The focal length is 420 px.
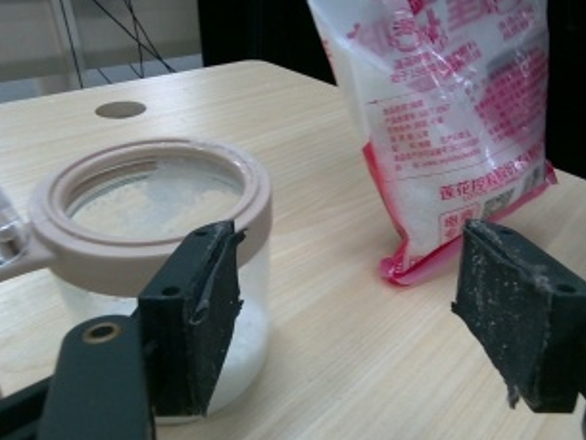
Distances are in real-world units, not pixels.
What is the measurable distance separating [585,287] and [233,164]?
126 millimetres

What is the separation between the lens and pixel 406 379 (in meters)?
0.19

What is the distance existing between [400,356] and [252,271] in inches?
3.95

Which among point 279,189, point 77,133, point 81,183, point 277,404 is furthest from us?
point 77,133

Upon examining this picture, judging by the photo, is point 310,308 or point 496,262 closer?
point 496,262

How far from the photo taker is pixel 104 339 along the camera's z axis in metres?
0.07

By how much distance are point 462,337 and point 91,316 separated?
175mm

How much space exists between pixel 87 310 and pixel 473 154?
0.644 feet

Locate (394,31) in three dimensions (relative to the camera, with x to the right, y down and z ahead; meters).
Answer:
(0.052, -0.095, 0.207)

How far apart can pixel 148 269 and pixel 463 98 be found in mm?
182

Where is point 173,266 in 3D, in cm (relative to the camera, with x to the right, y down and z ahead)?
(-2.3, 0.9, 8.1)

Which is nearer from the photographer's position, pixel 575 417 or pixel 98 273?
pixel 98 273

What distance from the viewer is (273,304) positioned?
22.8 cm

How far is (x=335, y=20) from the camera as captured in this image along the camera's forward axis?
21.1cm

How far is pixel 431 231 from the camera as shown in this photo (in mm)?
235

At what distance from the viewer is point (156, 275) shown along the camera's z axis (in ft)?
0.26

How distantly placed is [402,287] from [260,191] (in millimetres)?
132

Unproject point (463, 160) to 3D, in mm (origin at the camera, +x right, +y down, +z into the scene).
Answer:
(93, -32, 221)

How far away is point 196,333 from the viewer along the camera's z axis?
0.235ft

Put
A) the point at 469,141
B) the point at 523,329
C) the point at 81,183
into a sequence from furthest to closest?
the point at 469,141 > the point at 81,183 > the point at 523,329

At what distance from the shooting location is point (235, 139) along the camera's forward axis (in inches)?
15.58

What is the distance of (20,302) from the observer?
0.22 meters
